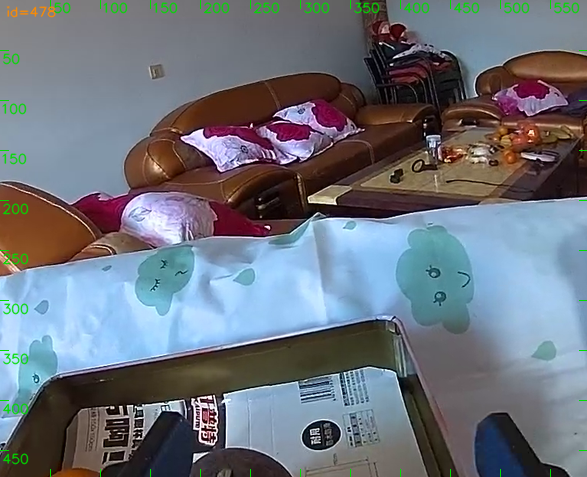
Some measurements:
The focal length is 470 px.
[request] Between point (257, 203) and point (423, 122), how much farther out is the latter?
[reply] 121 cm
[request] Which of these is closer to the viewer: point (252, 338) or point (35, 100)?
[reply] Point (252, 338)
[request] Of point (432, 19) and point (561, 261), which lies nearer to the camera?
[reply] Point (561, 261)
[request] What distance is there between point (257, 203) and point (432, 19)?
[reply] 301 cm
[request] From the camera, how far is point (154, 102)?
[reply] 278 cm
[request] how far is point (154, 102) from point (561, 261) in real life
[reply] 287 cm
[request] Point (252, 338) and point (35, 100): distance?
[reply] 251 cm
